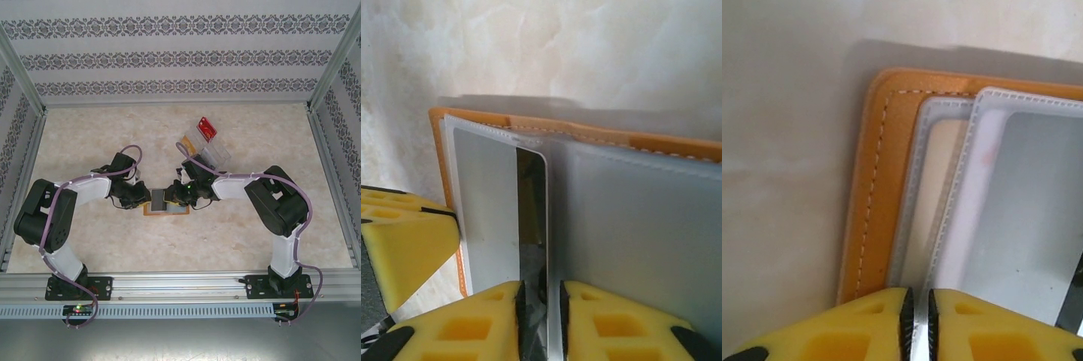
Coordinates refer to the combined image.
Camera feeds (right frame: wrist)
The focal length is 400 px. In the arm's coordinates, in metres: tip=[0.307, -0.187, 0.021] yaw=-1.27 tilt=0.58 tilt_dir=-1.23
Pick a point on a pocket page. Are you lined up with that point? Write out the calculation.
Pocket page: pixel (938, 208)
Spot straight below the gripper: (910, 297)
Offset right in the image: about 0.008 m
Offset up in the image: about 0.022 m
Image right, in the arm's axes = (cos(yaw), sin(yaw)) = (cos(-1.27), sin(-1.27)) = (0.296, -0.955)
Image up, in the arm's axes = (-sin(yaw), cos(yaw)) = (0.955, 0.296)
Move = offset right * image right + offset up * image up = 0.008 * (0.296, -0.955) + 0.022 * (0.955, 0.296) = (0.023, -0.001) m
Goal = tip + move = (0.307, -0.187) + (0.023, -0.001) = (0.330, -0.188) m
Length of the move = sqrt(0.023^2 + (-0.001)^2) = 0.023 m
Lined up (within 0.02 m)? 0.023 >= 0.02, so no
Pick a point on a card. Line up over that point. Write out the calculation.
Card: pixel (1076, 208)
Spot straight below the gripper: (910, 297)
Offset right in the image: about 0.054 m
Offset up in the image: about 0.008 m
Image right, in the arm's axes = (cos(yaw), sin(yaw)) = (cos(-1.27), sin(-1.27)) = (0.296, -0.955)
Image up, in the arm's axes = (-sin(yaw), cos(yaw)) = (0.955, 0.296)
Move = offset right * image right + offset up * image up = 0.054 * (0.296, -0.955) + 0.008 * (0.955, 0.296) = (0.024, -0.049) m
Goal = tip + move = (0.307, -0.187) + (0.024, -0.049) = (0.331, -0.236) m
Length of the move = sqrt(0.024^2 + (-0.049)^2) = 0.055 m
Already lined up (within 0.02 m)? 0.055 >= 0.02, so no
